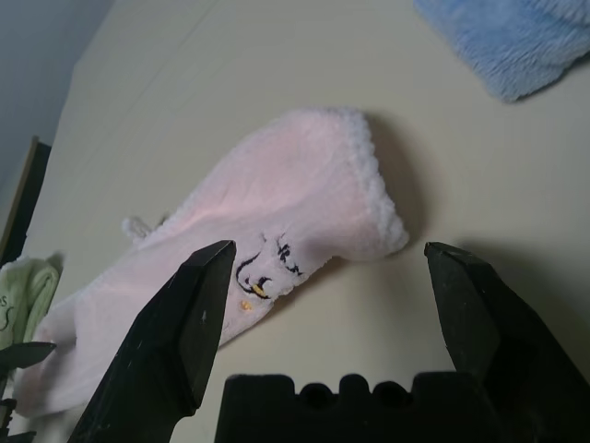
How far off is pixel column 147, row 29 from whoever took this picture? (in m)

Measured from the camera, pixel column 147, row 29 is 0.651 metres away.

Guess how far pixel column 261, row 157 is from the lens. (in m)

From the viewpoint of this photo, pixel column 261, row 157 is 0.204 metres away.

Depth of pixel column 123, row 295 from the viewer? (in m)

The camera is separated from pixel column 123, row 295 by 0.301 metres.

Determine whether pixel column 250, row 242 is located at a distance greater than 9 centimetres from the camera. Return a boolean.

true

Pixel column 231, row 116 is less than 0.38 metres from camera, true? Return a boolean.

true

